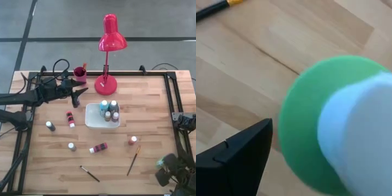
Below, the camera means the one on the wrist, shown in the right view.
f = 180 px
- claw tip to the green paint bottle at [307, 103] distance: 53 millimeters
